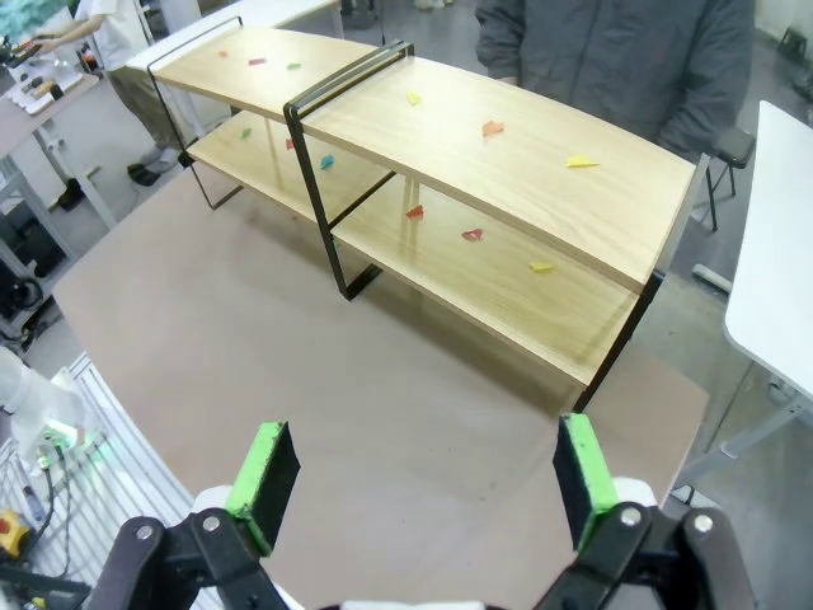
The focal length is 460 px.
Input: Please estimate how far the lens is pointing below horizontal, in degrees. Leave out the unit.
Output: 55
